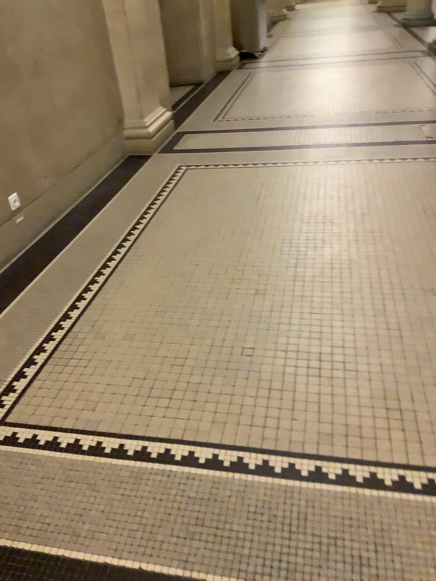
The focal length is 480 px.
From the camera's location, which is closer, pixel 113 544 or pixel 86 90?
pixel 113 544

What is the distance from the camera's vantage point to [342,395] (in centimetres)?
171

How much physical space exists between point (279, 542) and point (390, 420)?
1.85 feet

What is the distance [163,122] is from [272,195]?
2055 millimetres

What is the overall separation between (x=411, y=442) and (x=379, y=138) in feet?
10.9

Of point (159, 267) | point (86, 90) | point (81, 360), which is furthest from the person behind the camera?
point (86, 90)

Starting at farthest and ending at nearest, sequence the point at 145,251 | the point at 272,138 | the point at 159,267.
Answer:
the point at 272,138 > the point at 145,251 > the point at 159,267

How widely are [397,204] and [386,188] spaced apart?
0.28 metres

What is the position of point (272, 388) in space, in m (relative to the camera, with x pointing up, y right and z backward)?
(-0.38, 0.20, -1.77)

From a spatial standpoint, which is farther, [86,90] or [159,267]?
[86,90]

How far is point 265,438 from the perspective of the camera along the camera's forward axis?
158 centimetres

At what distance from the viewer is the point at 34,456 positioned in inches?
63.2

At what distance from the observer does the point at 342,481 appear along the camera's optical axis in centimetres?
141

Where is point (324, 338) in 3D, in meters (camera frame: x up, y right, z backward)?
(-0.22, 0.44, -1.98)

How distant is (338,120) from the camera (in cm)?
474

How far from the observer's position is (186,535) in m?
1.32

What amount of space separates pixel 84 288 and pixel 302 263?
1.14m

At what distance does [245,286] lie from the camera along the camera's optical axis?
237 cm

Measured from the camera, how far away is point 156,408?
173 cm

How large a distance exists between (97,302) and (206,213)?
110 centimetres

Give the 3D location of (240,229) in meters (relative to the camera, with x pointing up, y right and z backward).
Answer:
(0.33, 0.14, -2.92)

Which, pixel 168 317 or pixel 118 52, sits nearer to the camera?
pixel 168 317

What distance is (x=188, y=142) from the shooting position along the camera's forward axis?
4531 mm
